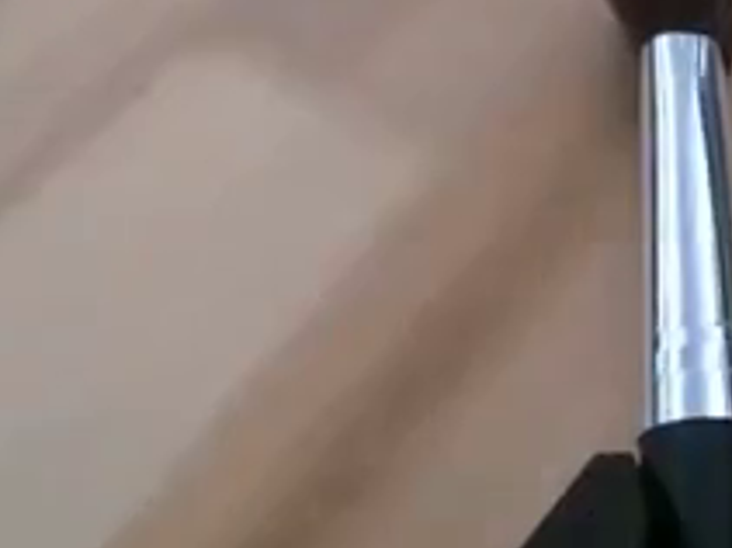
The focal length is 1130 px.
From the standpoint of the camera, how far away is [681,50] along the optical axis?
127 millimetres

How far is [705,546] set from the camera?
3.53 inches

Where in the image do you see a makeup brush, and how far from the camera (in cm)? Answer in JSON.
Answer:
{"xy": [688, 209], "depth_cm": 11.3}

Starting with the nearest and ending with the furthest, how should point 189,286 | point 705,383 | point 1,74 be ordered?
point 705,383 < point 189,286 < point 1,74

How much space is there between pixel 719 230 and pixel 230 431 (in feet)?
0.19

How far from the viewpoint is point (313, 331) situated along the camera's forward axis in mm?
135

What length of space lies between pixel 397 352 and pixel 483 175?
0.03m

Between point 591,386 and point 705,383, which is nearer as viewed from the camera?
point 705,383

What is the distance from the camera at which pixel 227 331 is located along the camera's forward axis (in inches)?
5.41

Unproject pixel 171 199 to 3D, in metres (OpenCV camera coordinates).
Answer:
(-0.023, -0.009, 0.150)

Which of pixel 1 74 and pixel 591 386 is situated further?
pixel 1 74

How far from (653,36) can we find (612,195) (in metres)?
0.02

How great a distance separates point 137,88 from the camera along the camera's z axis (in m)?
0.16

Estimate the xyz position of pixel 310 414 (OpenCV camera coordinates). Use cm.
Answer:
(-0.6, 1.6, 12.9)

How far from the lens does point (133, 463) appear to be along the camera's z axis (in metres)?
0.13

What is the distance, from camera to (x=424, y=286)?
0.13 m

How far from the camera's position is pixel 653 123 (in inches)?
4.87
